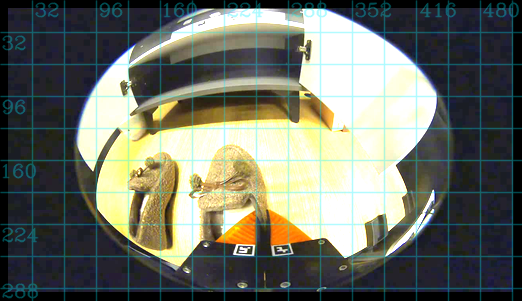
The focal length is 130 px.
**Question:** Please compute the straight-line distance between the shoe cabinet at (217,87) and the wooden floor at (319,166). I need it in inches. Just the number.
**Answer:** 11.6

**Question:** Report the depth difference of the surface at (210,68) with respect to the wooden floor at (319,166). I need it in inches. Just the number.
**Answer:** 5.4

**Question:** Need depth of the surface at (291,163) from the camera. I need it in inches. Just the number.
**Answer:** 9.3

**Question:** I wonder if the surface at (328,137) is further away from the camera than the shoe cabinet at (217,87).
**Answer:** Yes.

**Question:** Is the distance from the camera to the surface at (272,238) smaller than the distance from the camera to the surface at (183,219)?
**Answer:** Yes.

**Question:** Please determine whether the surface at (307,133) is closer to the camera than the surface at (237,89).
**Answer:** No.

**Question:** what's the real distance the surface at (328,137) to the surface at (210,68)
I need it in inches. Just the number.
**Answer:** 20.2

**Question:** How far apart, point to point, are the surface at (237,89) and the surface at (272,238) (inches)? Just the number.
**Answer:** 11.5

